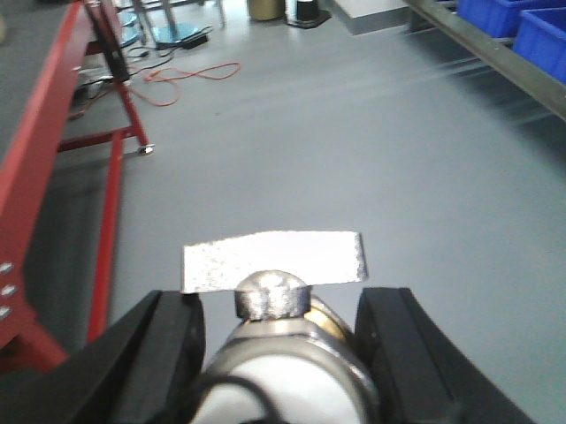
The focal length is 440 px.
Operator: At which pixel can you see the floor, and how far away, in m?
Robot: (336, 150), 2.0 m
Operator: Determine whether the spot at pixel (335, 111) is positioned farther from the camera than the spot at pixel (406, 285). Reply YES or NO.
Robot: YES.
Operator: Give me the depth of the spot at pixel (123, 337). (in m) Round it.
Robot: 0.1 m.
